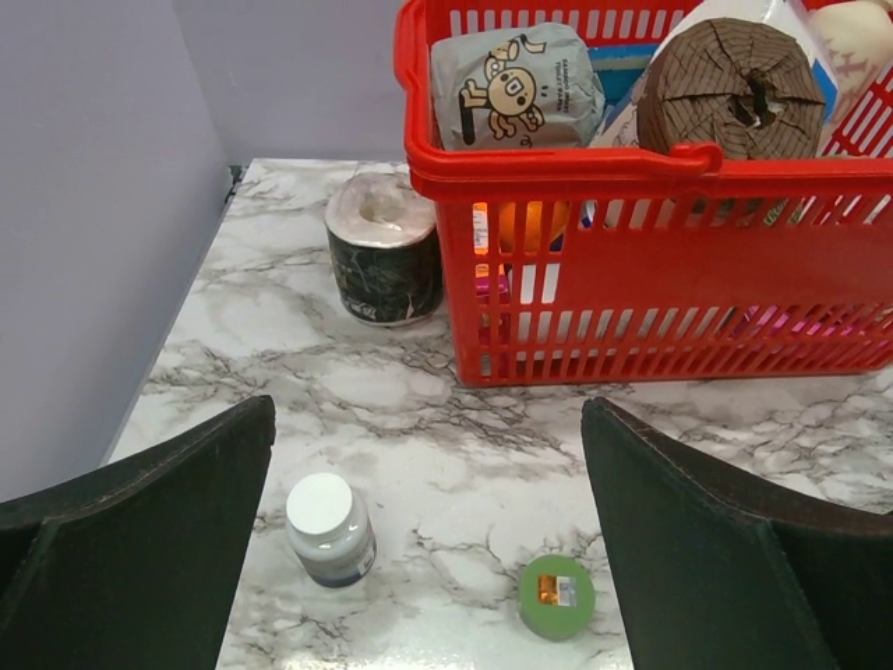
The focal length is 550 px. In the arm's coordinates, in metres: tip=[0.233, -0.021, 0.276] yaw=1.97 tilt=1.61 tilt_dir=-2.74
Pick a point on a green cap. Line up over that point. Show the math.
Green cap: at (556, 593)
Where the gripper would land: (439, 648)
Gap right in the picture ≈ 0.076 m
Gap up in the picture ≈ 0.028 m
Picture right, in the arm's axes = (cos(yaw), sin(yaw)) = (cos(1.97), sin(1.97)) = (-0.389, 0.921)
Picture up, in the arm's axes = (-sin(yaw), cos(yaw)) = (-0.921, -0.389)
Move = gap right · picture right + gap up · picture up = 0.076 · (-0.389, 0.921) + 0.028 · (-0.921, -0.389) = (-0.055, 0.059) m
New position = tip + move = (0.233, -0.021) + (-0.055, 0.059) = (0.178, 0.038) m
Length of the move = √((-0.055)² + 0.059²) = 0.081 m
Lined up before the move (within 0.02 m)? 0.081 ≥ 0.02, so no
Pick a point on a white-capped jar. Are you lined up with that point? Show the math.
White-capped jar: at (327, 526)
Where the gripper would land: (439, 648)
Gap right in the picture ≈ -0.062 m
Gap up in the picture ≈ 0.043 m
Picture right, in the arm's axes = (cos(yaw), sin(yaw)) = (cos(1.97), sin(1.97)) = (-0.389, 0.921)
Picture up, in the arm's axes = (-sin(yaw), cos(yaw)) = (-0.921, -0.389)
Move = gap right · picture right + gap up · picture up = -0.062 · (-0.389, 0.921) + 0.043 · (-0.921, -0.389) = (-0.015, -0.074) m
New position = tip + move = (0.233, -0.021) + (-0.015, -0.074) = (0.218, -0.095) m
Length of the move = √((-0.015)² + (-0.074)²) = 0.076 m
Lined up (within 0.02 m)? 0.076 ≥ 0.02, so no
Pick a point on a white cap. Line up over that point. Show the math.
White cap: at (321, 499)
Where the gripper would land: (439, 648)
Gap right in the picture ≈ -0.068 m
Gap up in the picture ≈ 0.059 m
Picture right, in the arm's axes = (cos(yaw), sin(yaw)) = (cos(1.97), sin(1.97)) = (-0.389, 0.921)
Picture up, in the arm's axes = (-sin(yaw), cos(yaw)) = (-0.921, -0.389)
Move = gap right · picture right + gap up · picture up = -0.068 · (-0.389, 0.921) + 0.059 · (-0.921, -0.389) = (-0.028, -0.086) m
New position = tip + move = (0.233, -0.021) + (-0.028, -0.086) = (0.205, -0.107) m
Length of the move = √((-0.028)² + (-0.086)²) = 0.090 m
Lined up before the move (within 0.02 m)? 0.090 ≥ 0.02, so no
